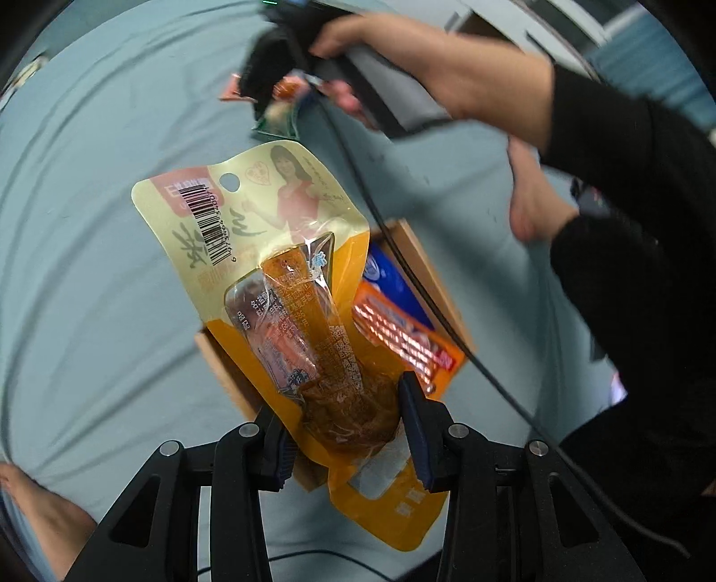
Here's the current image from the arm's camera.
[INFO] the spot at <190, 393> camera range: 22.9 cm
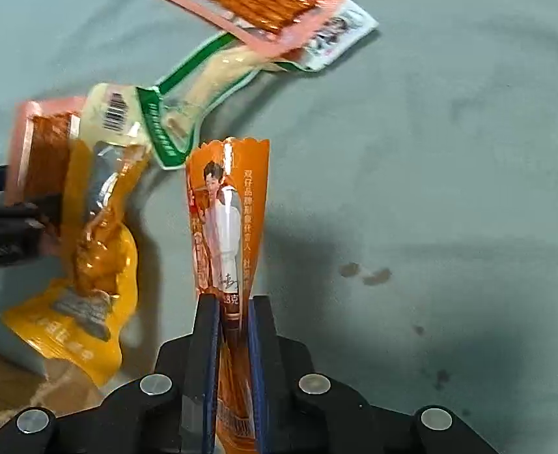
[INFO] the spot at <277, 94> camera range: 17.2 cm
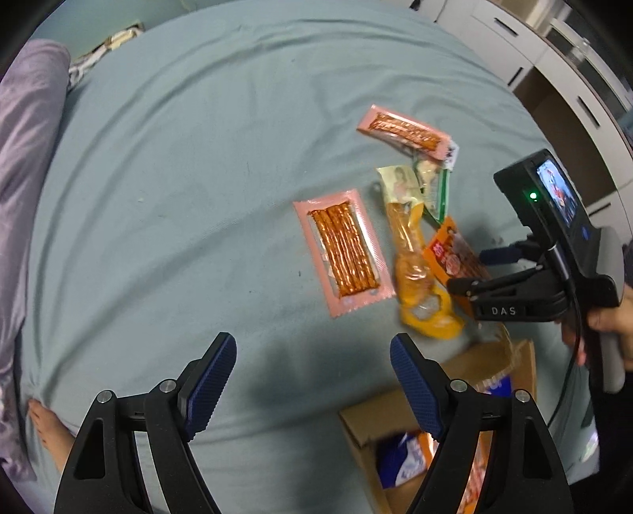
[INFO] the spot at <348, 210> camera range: 22.3 cm
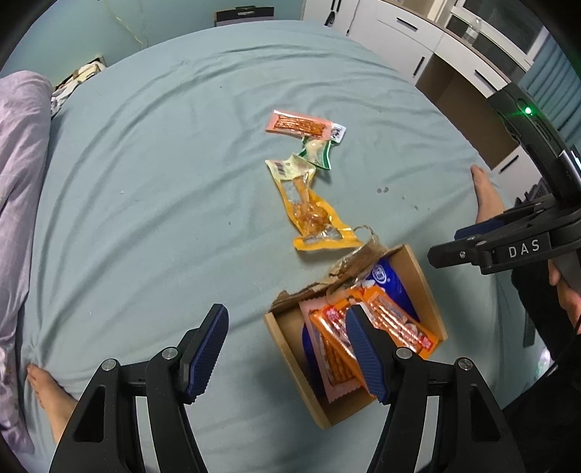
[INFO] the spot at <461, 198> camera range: 38.4 cm
